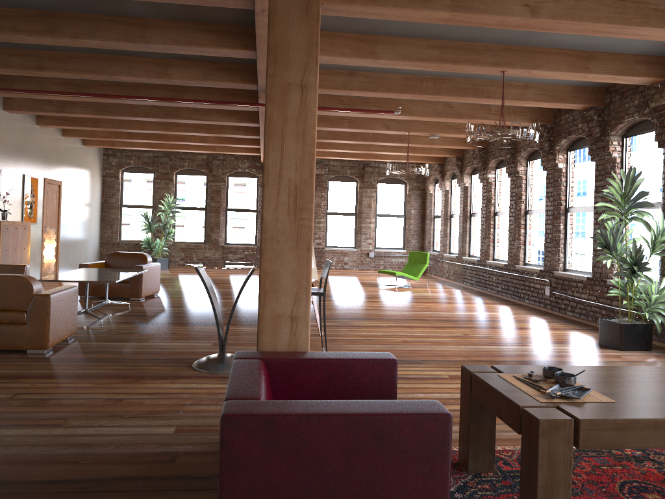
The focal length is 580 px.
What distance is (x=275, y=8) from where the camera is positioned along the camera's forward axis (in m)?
3.20

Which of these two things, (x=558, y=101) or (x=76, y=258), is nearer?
(x=558, y=101)

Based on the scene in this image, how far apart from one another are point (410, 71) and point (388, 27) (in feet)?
5.49

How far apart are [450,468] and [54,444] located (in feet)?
7.60

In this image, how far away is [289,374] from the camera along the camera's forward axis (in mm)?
2969

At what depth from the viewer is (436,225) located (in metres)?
16.6

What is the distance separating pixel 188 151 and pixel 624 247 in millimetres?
10784

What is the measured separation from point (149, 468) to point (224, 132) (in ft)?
31.1

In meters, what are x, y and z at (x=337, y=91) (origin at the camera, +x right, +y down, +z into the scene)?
(0.07, -1.78, 7.76)

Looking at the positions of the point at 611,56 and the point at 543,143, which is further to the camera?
the point at 543,143

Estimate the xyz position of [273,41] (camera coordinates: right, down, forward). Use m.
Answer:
(-0.33, -1.01, 3.20)

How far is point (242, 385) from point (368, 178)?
1475cm

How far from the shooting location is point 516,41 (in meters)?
6.30

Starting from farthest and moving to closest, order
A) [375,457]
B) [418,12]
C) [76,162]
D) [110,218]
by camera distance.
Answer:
[110,218] → [76,162] → [418,12] → [375,457]

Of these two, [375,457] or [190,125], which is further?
[190,125]

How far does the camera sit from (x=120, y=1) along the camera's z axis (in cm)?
555

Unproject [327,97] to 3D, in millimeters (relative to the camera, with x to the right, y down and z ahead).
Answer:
(-77, -1998, 9143)

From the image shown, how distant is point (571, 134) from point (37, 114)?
907 cm

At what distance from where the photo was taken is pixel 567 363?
577 centimetres

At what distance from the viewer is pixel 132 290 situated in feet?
30.4

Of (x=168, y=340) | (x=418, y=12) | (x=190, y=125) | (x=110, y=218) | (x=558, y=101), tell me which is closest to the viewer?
(x=418, y=12)

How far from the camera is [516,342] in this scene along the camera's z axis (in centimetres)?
682

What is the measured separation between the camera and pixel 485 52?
6399 mm
